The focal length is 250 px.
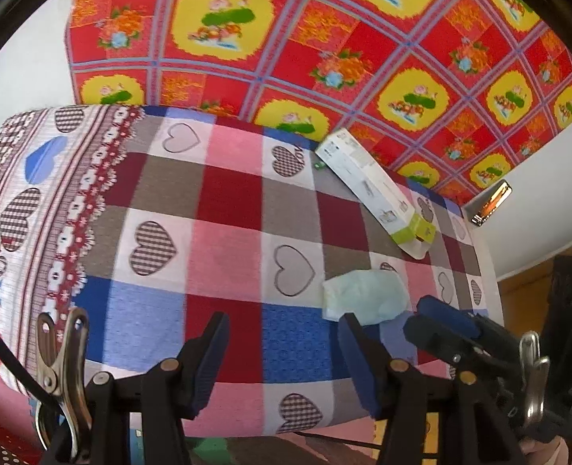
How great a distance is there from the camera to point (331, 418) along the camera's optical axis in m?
0.19

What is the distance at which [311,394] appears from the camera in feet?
0.66

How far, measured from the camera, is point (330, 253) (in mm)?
289

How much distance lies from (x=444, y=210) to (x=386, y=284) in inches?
13.13

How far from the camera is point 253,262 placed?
0.808 ft

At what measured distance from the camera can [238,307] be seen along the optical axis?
21.9cm

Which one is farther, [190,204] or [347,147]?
[347,147]

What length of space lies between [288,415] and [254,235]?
0.19 meters

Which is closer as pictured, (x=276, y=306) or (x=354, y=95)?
(x=276, y=306)

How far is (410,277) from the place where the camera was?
32.7 centimetres

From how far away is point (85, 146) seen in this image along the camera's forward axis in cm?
22.5

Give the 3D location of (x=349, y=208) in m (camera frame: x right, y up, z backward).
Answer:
(0.090, 0.035, -0.337)

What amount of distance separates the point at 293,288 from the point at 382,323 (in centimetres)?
12.5

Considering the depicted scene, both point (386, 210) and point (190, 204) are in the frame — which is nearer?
point (190, 204)

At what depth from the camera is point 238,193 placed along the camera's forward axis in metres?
0.28

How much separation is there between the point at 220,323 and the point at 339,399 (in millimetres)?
187

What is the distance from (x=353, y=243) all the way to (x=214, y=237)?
174 millimetres

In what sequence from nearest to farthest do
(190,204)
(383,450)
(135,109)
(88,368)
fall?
(383,450) < (88,368) < (190,204) < (135,109)

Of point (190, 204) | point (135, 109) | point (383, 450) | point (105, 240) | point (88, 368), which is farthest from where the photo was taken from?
point (135, 109)

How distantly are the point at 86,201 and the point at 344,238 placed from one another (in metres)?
0.32

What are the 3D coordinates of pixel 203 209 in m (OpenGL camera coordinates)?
(-0.089, 0.026, -0.252)

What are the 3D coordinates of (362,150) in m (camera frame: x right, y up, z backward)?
(0.113, 0.123, -0.337)

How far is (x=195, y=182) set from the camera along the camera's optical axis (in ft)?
0.86
